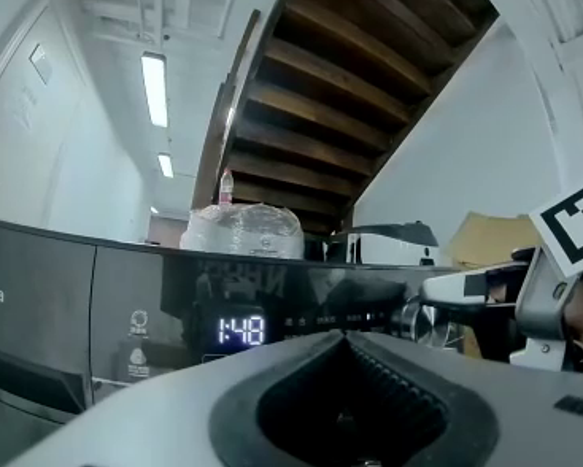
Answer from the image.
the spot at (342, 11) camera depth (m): 1.03
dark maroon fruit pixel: Not visible.
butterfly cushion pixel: Butterfly cushion not visible.
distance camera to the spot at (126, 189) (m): 3.41
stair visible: Yep.
